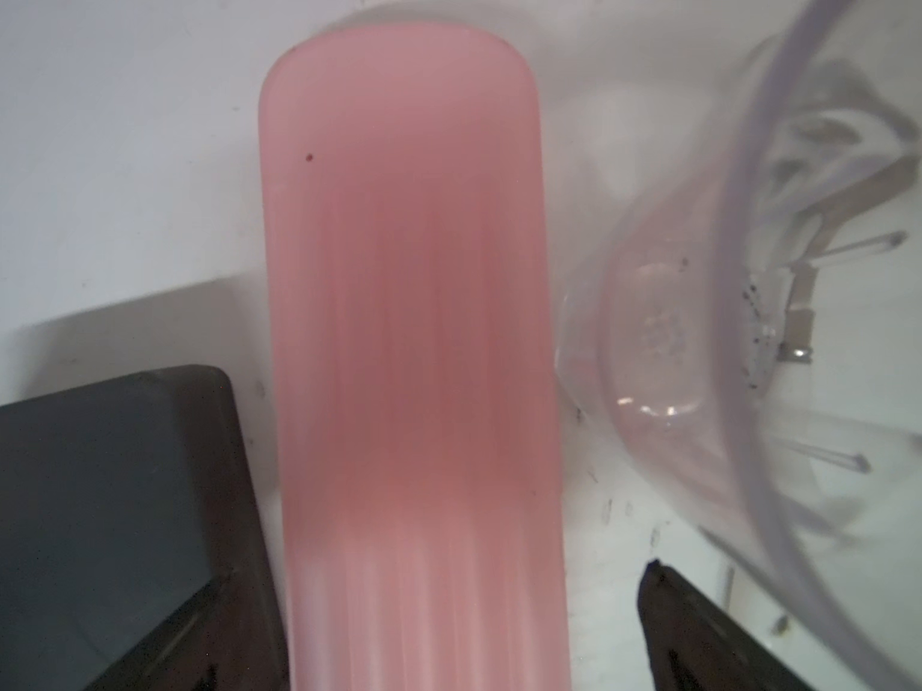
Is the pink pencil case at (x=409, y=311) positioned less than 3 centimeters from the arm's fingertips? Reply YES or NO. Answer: NO
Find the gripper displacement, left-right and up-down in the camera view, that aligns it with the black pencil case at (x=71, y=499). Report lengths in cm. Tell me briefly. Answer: 9.5 centimeters left and 1.2 centimeters up, roughly.
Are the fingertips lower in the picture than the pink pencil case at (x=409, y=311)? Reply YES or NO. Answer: YES.
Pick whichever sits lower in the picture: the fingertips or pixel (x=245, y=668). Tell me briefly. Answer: Pixel (x=245, y=668) is lower in the picture.
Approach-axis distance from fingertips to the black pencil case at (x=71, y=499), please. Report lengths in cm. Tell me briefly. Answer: About 1.3 centimeters, forward only.
